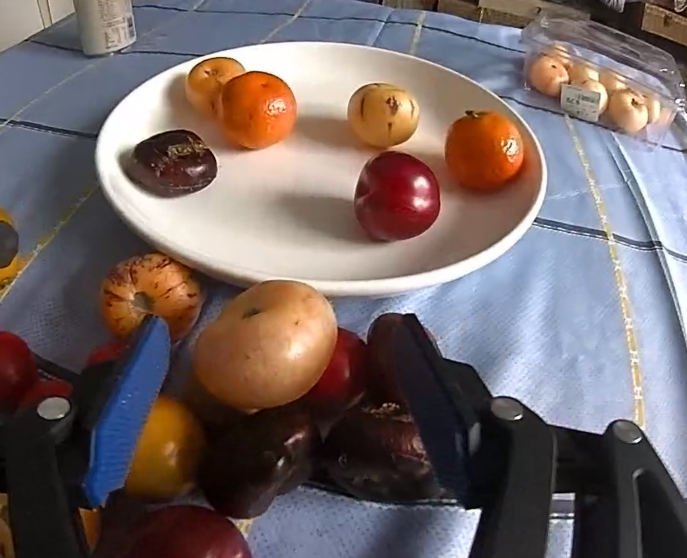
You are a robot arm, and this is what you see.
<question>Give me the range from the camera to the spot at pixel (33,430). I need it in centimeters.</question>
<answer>Maybe 6.2 centimeters.</answer>
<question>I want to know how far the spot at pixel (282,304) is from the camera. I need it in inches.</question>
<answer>Around 4.9 inches.</answer>
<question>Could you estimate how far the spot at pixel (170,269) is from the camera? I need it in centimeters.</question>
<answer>Maybe 15.6 centimeters.</answer>
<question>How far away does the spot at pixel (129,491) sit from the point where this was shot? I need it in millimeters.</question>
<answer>Maybe 112 millimeters.</answer>
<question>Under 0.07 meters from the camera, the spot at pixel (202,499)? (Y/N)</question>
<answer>N</answer>
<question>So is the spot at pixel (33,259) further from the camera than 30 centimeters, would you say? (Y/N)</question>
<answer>N</answer>
